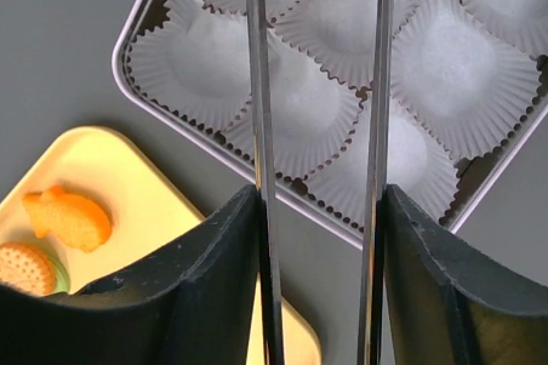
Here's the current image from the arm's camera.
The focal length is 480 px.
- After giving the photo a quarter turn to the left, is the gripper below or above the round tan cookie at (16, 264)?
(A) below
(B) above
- (B)
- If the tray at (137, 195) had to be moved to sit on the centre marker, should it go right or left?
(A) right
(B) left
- (A)
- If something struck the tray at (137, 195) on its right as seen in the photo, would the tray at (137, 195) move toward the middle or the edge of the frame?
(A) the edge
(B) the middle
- (A)
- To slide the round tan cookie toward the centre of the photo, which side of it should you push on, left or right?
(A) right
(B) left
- (B)
